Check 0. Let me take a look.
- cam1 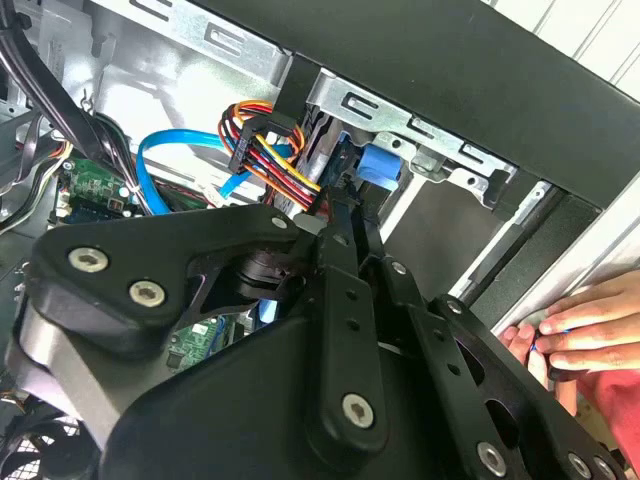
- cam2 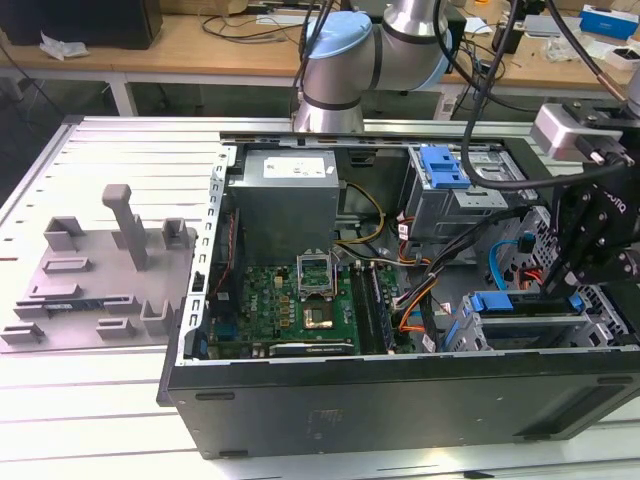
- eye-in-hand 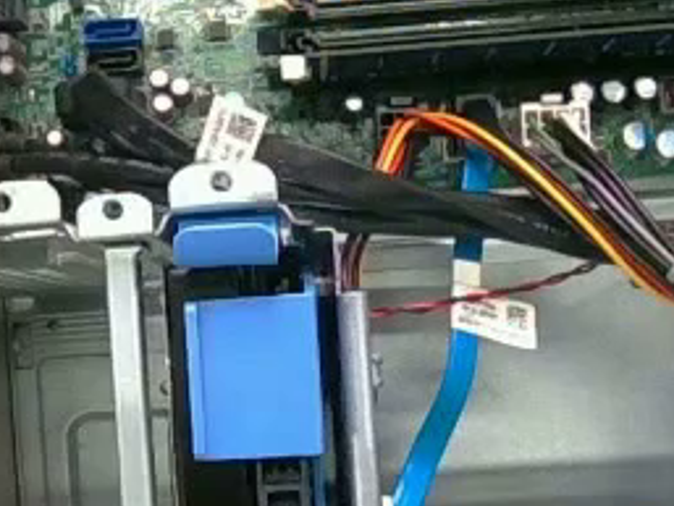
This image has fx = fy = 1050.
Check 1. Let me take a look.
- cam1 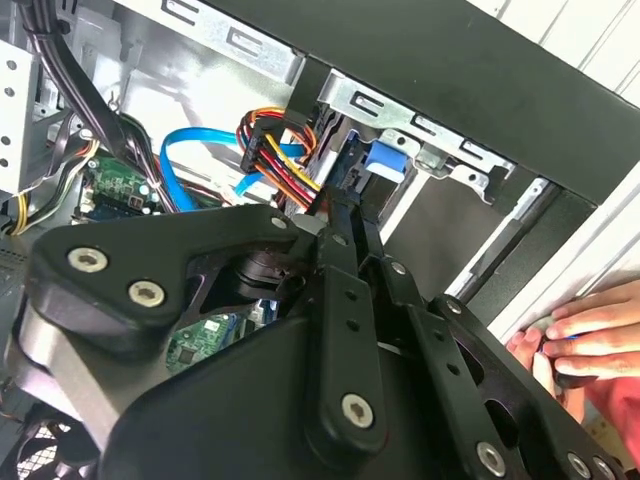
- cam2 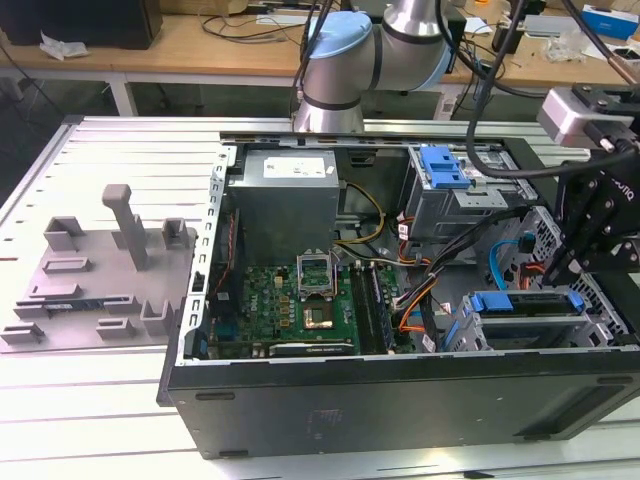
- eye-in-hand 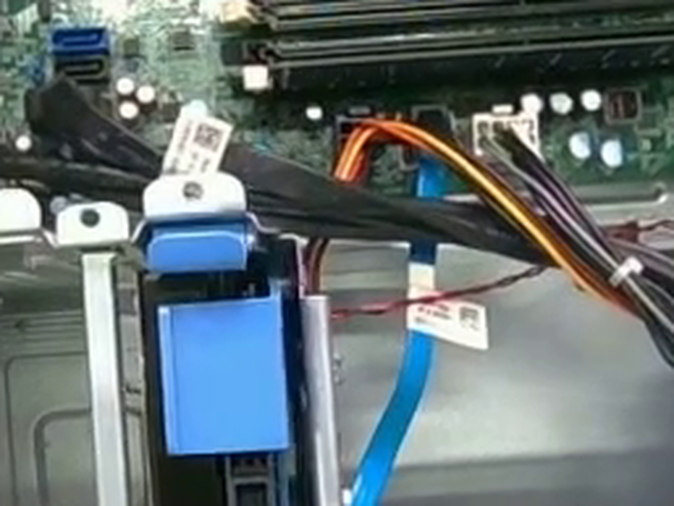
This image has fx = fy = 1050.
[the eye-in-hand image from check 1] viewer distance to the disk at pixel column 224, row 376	0.177 metres
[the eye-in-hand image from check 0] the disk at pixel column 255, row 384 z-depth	0.167 metres
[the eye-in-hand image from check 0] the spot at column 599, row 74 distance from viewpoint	0.311 metres
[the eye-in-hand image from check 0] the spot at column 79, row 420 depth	0.317 metres
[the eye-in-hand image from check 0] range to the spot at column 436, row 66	0.301 metres
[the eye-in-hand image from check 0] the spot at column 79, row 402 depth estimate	0.317 metres
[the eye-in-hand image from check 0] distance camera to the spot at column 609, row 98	0.305 metres
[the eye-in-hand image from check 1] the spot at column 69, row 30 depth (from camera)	0.315 metres
